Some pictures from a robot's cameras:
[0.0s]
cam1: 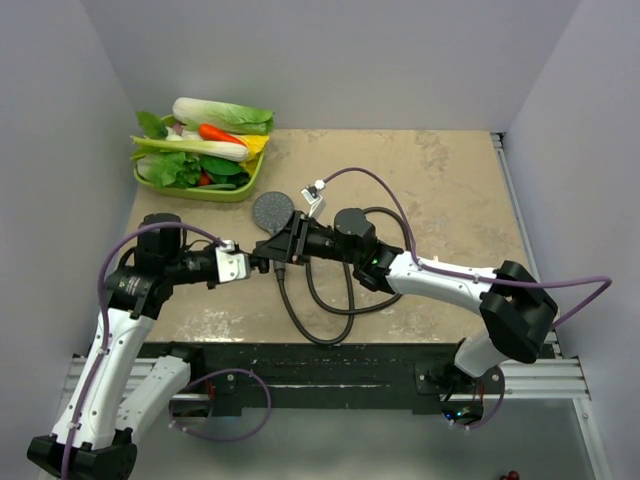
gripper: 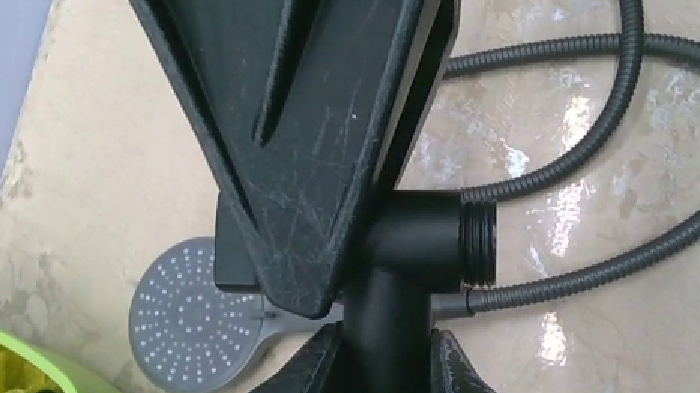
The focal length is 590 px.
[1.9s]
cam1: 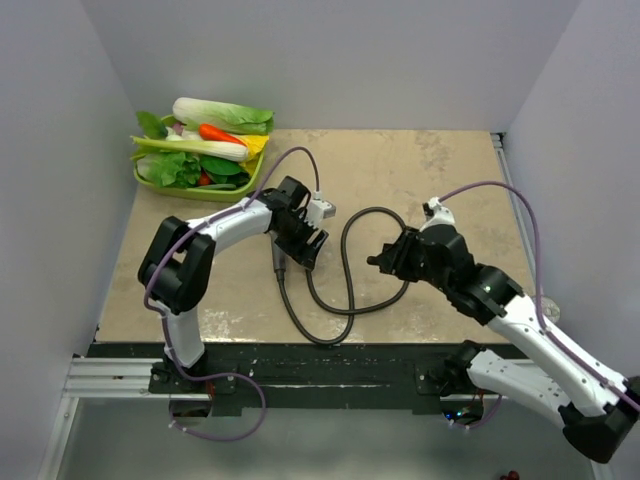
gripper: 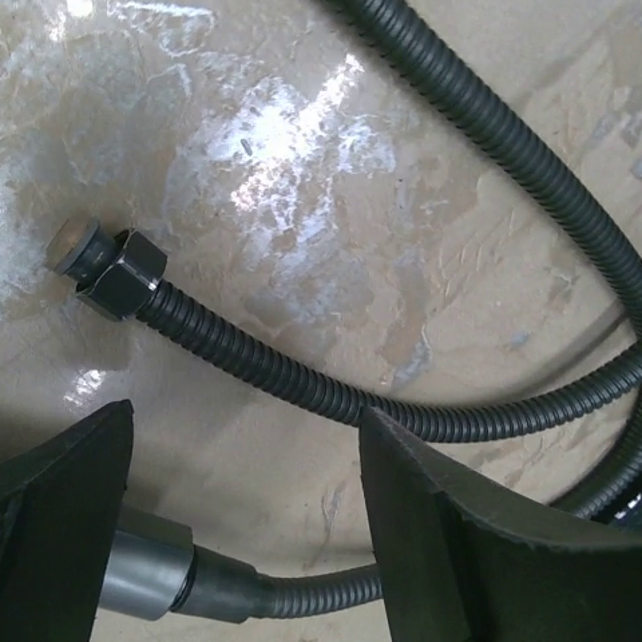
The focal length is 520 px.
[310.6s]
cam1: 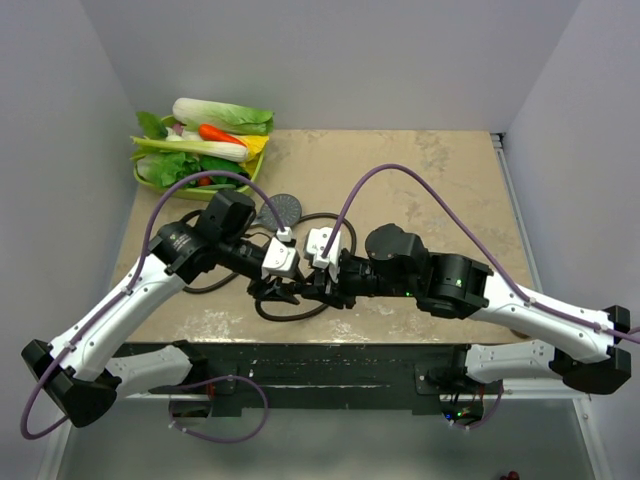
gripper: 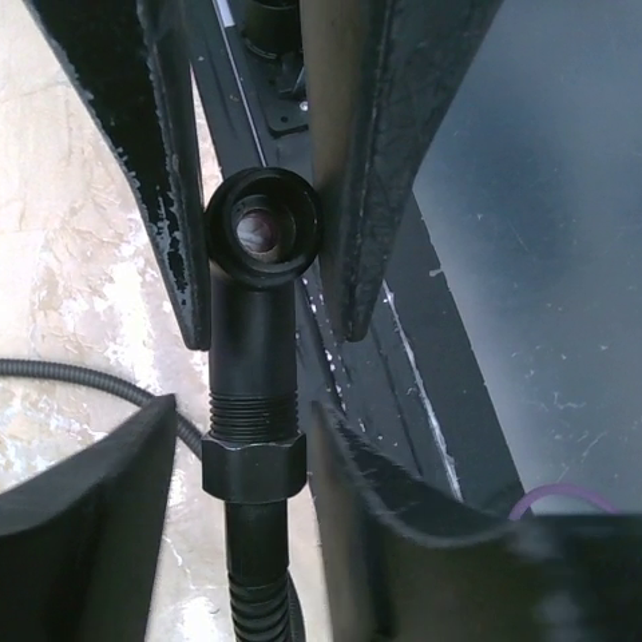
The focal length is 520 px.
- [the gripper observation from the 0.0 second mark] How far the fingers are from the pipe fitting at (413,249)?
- approximately 3.6cm
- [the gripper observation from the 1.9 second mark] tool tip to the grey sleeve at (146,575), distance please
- approximately 6.0cm
